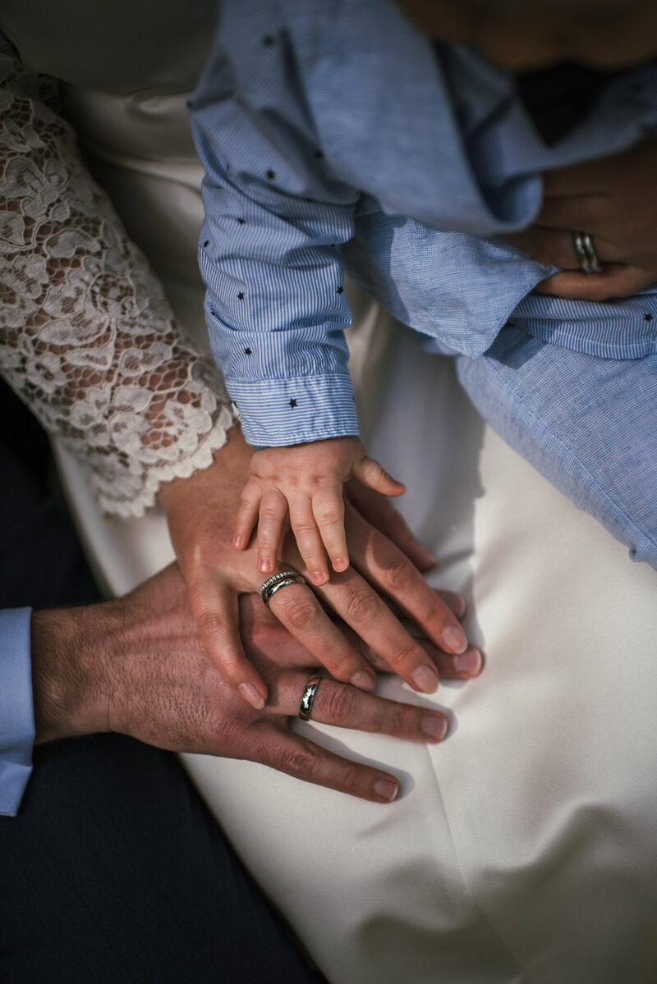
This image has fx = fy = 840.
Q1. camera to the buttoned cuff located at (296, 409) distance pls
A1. 45.3 cm

